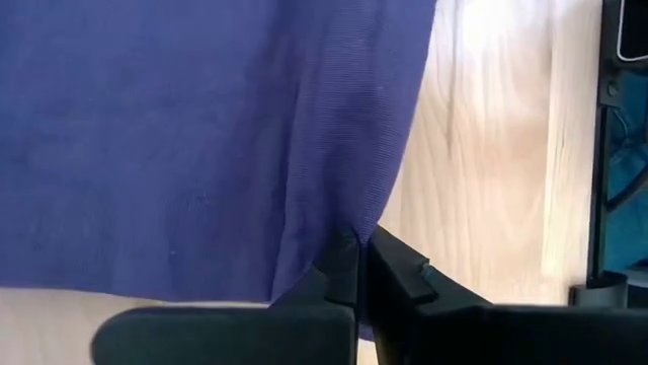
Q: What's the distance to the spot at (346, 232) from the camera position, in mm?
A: roughly 95 millimetres
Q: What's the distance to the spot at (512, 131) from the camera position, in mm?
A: roughly 161 millimetres
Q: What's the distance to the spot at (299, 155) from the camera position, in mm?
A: roughly 111 millimetres
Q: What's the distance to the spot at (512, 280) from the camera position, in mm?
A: roughly 167 millimetres
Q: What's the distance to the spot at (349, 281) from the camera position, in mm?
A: roughly 67 millimetres
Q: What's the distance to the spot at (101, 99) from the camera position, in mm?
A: roughly 90 millimetres
